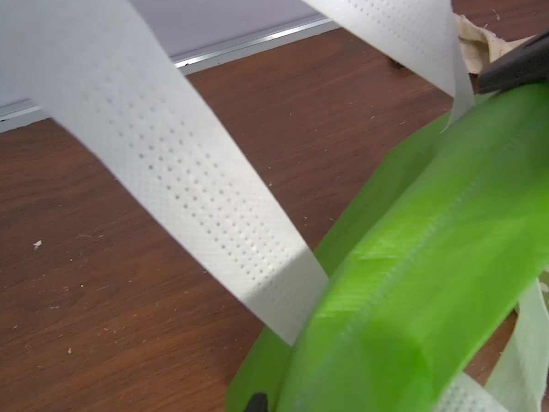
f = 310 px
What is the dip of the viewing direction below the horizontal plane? about 67 deg
